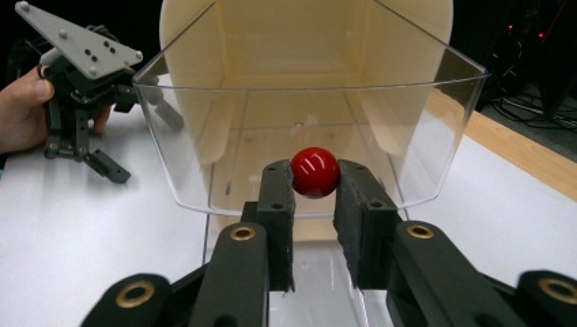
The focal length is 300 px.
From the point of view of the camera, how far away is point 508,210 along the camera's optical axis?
277mm

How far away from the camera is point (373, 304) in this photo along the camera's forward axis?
213 millimetres

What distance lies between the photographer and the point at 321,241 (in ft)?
0.829

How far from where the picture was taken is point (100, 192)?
0.984 ft

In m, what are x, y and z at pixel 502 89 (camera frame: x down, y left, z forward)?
(-0.402, -1.170, 1.598)

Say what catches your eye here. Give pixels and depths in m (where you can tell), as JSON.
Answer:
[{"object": "red knob", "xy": [315, 170], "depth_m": 0.102}, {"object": "cream box", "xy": [198, 26]}, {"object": "clear drawer", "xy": [436, 136]}]

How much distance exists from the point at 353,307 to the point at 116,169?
25.1 centimetres

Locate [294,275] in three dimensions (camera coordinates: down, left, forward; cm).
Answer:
(8.8, -0.5, 23.1)

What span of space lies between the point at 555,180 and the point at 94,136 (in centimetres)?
54.7

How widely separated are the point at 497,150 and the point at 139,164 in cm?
43.4

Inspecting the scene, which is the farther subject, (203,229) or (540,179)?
(540,179)

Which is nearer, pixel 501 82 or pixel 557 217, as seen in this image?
pixel 557 217

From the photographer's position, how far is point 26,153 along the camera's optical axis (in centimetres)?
34.7

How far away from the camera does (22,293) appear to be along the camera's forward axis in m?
0.223

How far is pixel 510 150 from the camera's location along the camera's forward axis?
0.371 m

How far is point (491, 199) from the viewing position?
0.287 m

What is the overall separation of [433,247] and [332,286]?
17.8 cm

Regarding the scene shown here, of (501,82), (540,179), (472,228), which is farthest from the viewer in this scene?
(501,82)
